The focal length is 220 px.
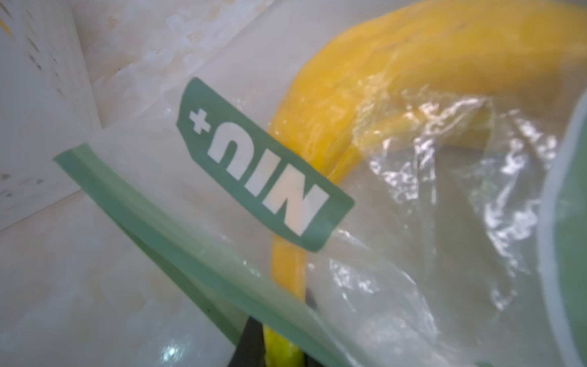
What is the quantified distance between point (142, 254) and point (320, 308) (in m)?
0.098

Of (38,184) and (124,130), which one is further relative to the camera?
(124,130)

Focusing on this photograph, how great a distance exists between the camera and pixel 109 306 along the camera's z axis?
0.368 ft

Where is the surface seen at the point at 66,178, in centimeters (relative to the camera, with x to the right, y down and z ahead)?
(-12.0, -0.3, 11.3)

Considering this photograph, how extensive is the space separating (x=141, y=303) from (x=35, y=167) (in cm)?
7.6

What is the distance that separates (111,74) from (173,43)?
0.051m

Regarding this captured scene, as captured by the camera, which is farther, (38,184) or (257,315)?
(38,184)

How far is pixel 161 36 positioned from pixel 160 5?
3.7 cm

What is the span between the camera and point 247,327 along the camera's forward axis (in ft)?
0.241

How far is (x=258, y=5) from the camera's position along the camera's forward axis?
0.585ft

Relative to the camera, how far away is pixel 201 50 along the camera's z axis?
0.165 metres

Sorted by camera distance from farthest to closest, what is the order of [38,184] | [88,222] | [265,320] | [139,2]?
[139,2] → [88,222] → [38,184] → [265,320]

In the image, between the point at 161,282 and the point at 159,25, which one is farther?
the point at 159,25

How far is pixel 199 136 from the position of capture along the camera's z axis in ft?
0.453

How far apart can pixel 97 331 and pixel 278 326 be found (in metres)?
0.102

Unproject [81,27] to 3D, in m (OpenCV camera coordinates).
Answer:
(-0.179, -0.123, 0.177)

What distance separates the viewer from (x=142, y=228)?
12.3cm

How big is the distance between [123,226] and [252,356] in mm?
107

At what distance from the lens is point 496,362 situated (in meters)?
0.102

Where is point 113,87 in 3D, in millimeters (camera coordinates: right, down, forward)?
(-132, -66, 156)

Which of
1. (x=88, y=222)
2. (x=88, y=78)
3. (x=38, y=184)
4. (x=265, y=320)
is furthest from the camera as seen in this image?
(x=88, y=78)

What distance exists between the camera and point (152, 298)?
113mm

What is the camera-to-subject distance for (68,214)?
127mm
